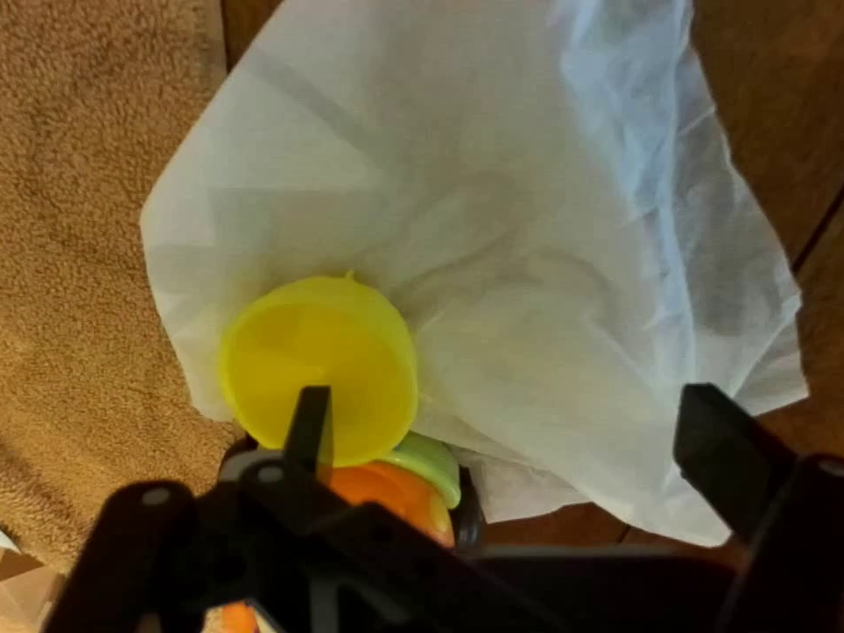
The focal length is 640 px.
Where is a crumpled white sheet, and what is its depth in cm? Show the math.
Location: (487, 219)
Endpoints: (149, 273), (791, 273)
Apparent size = 791 − 149 = 642 px
Actual size ≈ 18.9 cm
Depth = focal length × actual size ÷ apparent size = 640 × 18.9 ÷ 642 = 18.8 cm
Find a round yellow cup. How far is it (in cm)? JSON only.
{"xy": [313, 339], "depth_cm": 18.3}
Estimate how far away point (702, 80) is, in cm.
16.1
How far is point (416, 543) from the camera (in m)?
0.090
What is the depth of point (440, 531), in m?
0.214
